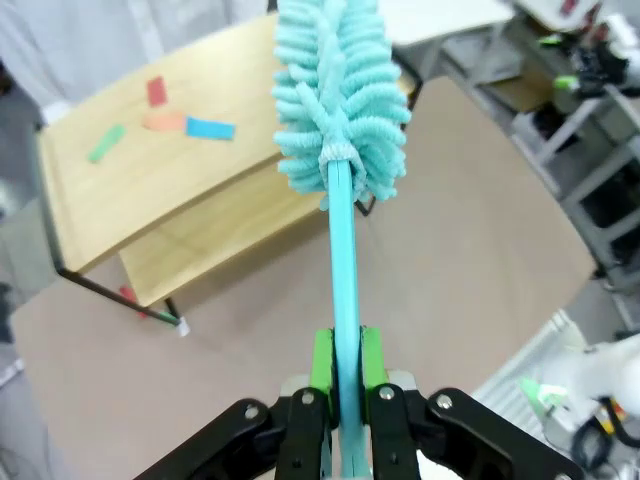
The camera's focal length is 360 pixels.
[request] What is the depth separation between the duster handle at x=345, y=280 and the shelf at x=110, y=205, the farther of the two (mm)? Roughly is fine.
[reply] 160mm
[request] How far is the spot at pixel x=513, y=311 from where the picture was taken (mm)? Roughly is fine.
[reply] 639mm
[request] Let me know the depth of the scraps at x=181, y=122. [mm] Roughly is fine.
[reply] 329mm
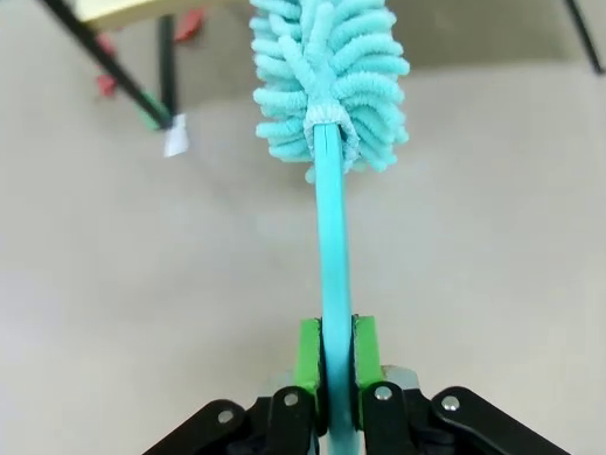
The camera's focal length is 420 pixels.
[request] What is the depth separation between the spot at pixel x=389, y=413 and the spot at pixel x=207, y=324, the farther of the two (mm)? Roughly is fine.
[reply] 217mm
[request] How far is the spot at pixel x=8, y=32 from where the picture was taken (mm)? Roughly is fine.
[reply] 336mm
[request] Let me know the depth of the duster at x=329, y=75. [mm] Roughly is fine.
[reply] 146mm
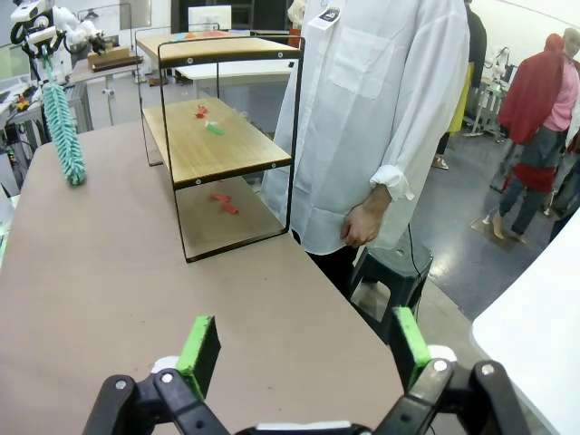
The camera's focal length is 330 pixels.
[request] How far is the person at x=381, y=109 from where the picture was taken (mm)? Roughly is fine.
[reply] 643mm
[request] Let me know the depth of the spot at pixel x=490, y=299. [mm] Roughly is fine.
[reply] 1625mm
